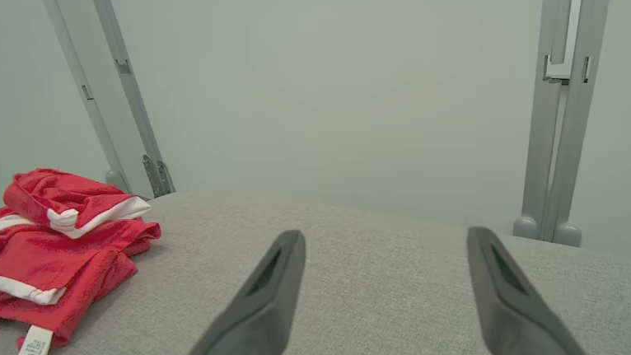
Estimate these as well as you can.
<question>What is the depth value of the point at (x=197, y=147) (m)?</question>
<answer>1.098 metres.</answer>
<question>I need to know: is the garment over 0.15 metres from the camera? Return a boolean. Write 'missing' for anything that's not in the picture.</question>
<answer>True.</answer>
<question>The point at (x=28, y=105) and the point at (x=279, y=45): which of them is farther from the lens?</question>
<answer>The point at (x=28, y=105).</answer>
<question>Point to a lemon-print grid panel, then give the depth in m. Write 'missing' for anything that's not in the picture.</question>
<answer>missing</answer>
